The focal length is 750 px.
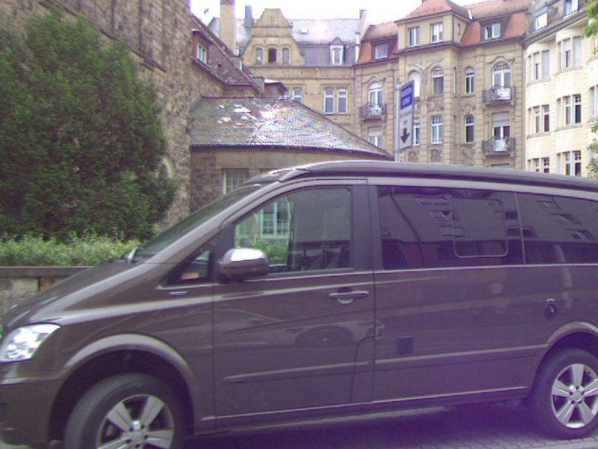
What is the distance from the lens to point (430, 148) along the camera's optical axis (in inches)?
2205

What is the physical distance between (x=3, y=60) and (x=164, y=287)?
35.4 feet

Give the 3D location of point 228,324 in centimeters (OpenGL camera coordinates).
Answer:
(-41, -59, -476)

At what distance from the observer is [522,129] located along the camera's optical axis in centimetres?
5101

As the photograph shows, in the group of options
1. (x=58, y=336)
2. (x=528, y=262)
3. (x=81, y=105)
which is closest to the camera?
(x=58, y=336)

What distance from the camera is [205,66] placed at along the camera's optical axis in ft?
121

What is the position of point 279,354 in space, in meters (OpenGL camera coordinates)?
(-0.10, -0.79, -4.81)

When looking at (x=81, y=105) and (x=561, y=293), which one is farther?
(x=81, y=105)

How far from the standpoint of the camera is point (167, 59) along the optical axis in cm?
2529

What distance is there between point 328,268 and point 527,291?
1485 mm

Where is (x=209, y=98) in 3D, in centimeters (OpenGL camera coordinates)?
(-370, 524, -3408)

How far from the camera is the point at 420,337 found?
5.09 metres

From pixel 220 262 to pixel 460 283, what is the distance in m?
1.68

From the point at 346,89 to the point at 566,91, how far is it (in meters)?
22.0

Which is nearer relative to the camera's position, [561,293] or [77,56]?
[561,293]

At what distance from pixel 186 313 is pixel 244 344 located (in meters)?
0.40

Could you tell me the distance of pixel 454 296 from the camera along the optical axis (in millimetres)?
5126

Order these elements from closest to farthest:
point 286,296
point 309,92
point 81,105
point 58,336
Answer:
1. point 58,336
2. point 286,296
3. point 81,105
4. point 309,92

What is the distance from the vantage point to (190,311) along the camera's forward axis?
185 inches

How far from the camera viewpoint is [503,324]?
5154mm

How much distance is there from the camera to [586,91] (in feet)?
143

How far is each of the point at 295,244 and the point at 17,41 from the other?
10.5m

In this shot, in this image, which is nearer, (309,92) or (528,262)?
(528,262)
